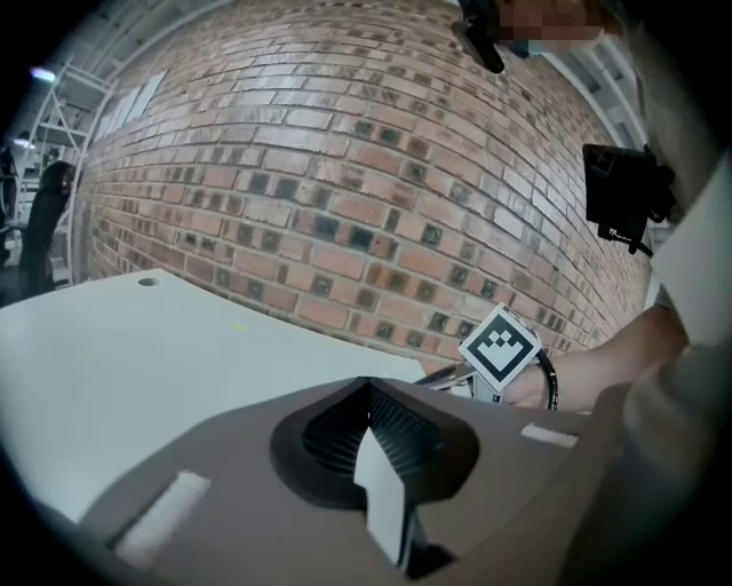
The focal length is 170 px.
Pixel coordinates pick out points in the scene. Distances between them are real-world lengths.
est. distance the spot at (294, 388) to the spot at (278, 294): 0.226m.
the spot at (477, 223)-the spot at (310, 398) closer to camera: The spot at (310, 398).
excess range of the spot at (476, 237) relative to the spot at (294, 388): 0.136m.
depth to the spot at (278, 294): 0.369m.
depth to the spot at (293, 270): 0.358m.
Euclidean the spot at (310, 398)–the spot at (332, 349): 0.275m.
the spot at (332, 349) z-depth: 0.339m.
